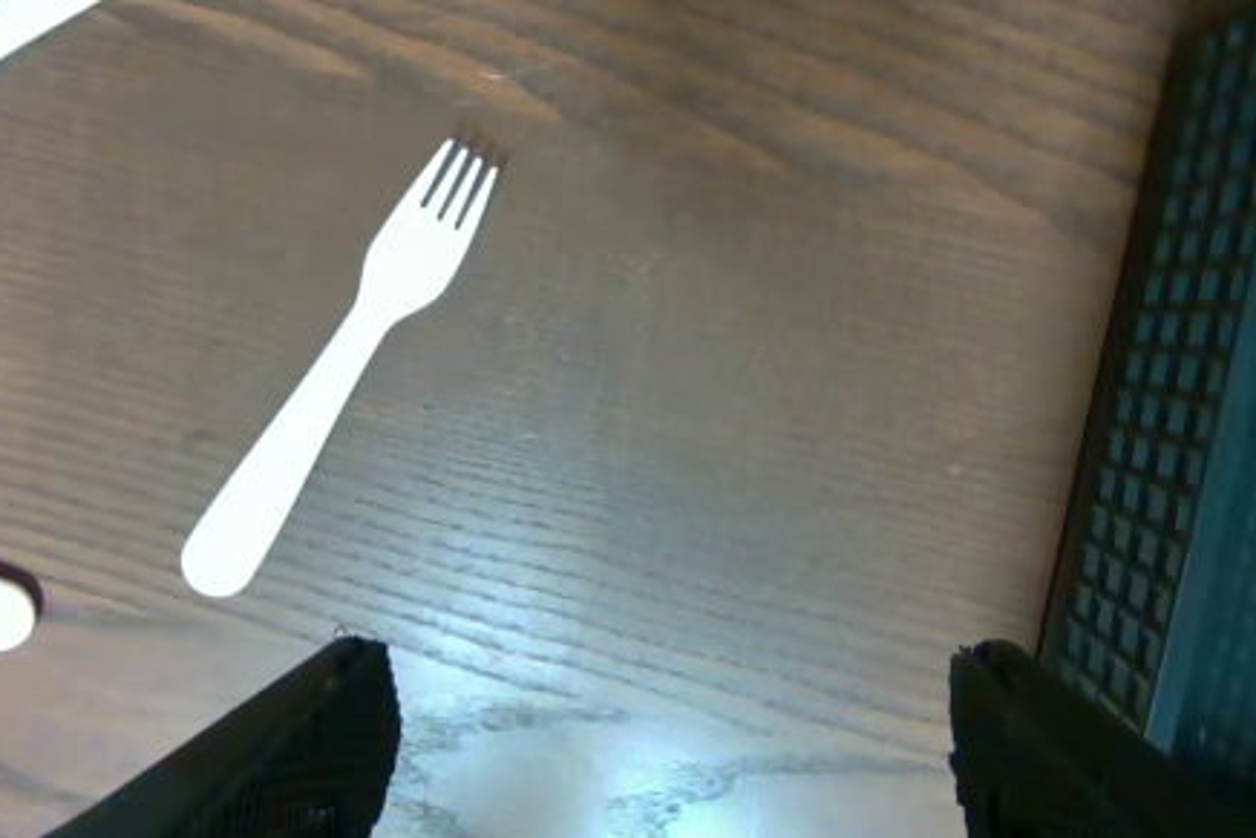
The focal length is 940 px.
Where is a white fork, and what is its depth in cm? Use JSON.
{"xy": [419, 246], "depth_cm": 29.1}
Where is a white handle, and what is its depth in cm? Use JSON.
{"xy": [240, 525], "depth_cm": 29.4}
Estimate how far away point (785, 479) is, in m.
0.304
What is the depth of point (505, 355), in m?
0.298
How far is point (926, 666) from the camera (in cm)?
31.0
